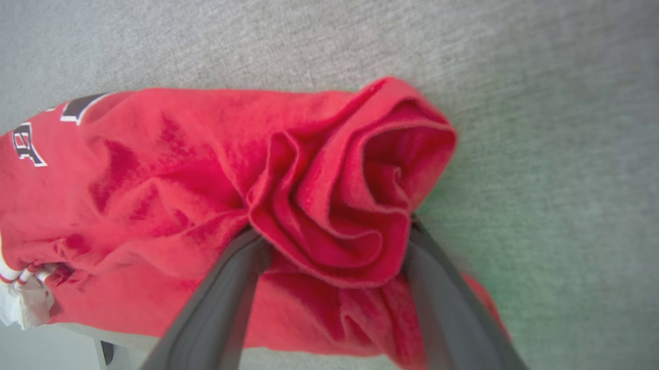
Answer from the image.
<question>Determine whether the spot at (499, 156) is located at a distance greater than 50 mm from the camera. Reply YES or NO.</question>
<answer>YES</answer>
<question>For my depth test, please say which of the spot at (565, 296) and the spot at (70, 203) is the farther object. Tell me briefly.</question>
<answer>The spot at (70, 203) is further away.</answer>
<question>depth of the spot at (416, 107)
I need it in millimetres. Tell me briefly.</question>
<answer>That's 71 mm.</answer>
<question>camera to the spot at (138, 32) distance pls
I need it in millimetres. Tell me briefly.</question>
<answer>The camera is 113 mm from the spot at (138, 32).</answer>
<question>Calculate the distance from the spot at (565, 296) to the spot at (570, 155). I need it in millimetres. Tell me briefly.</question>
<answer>About 47 mm apart.</answer>
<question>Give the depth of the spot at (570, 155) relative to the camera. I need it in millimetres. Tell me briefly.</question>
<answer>Close to 69 mm.</answer>
